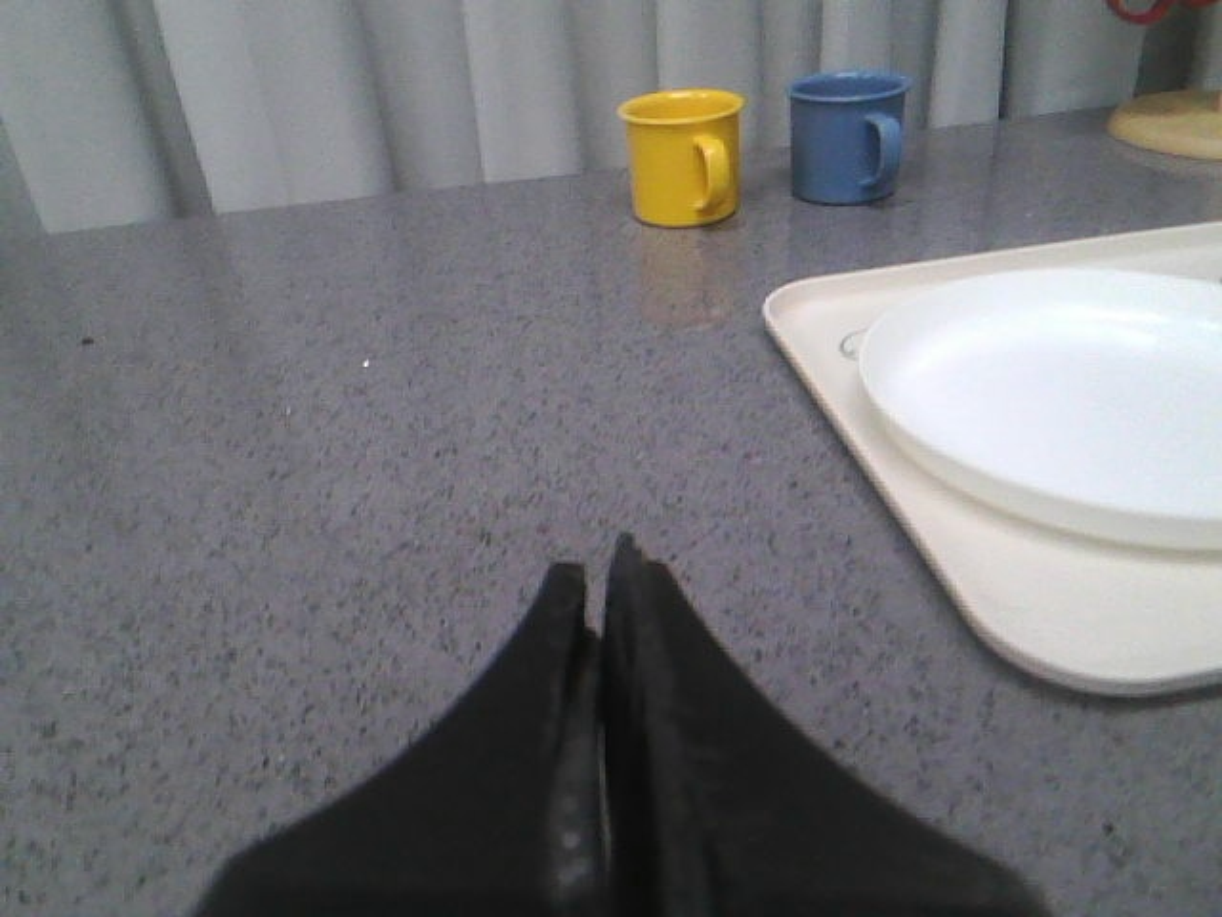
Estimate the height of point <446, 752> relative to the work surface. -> It's 0.138 m up.
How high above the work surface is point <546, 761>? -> It's 0.138 m up.
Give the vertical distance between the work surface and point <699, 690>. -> It's 0.132 m up.
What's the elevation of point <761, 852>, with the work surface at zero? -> Its height is 0.142 m.
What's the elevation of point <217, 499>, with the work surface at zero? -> Its height is 0.000 m.
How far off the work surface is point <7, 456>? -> It's 0.000 m up.
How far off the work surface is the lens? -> It's 0.197 m up.
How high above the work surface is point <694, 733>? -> Its height is 0.135 m.
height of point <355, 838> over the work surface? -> It's 0.145 m up.
